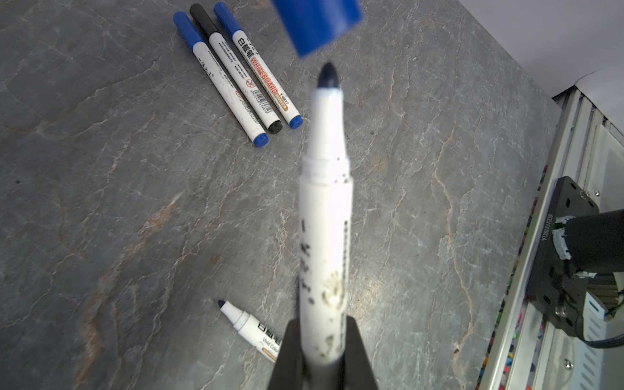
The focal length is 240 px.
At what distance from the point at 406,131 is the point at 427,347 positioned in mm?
207

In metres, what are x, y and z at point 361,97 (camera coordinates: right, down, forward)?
(0.057, -0.103, 0.277)

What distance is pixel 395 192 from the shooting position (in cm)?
25.4

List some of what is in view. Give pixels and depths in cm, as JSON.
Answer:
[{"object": "uncapped pen", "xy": [325, 226], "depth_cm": 5.6}]

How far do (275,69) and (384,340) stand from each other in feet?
0.862

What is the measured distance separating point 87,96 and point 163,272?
0.470ft

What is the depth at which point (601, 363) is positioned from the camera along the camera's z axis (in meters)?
0.273

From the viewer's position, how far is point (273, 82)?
23.3cm

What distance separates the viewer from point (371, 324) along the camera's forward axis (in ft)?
0.684

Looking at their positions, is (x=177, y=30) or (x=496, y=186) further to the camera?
(x=496, y=186)

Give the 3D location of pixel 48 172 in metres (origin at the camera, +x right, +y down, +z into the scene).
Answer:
(-0.183, -0.014, 0.173)

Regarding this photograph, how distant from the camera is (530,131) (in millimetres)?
360

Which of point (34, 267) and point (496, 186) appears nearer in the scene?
point (34, 267)

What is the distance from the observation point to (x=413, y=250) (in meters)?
0.241

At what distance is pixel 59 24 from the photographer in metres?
0.203

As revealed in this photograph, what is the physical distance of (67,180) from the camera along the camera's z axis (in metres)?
0.175

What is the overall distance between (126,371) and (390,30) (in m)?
0.418

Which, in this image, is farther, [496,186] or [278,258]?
[496,186]
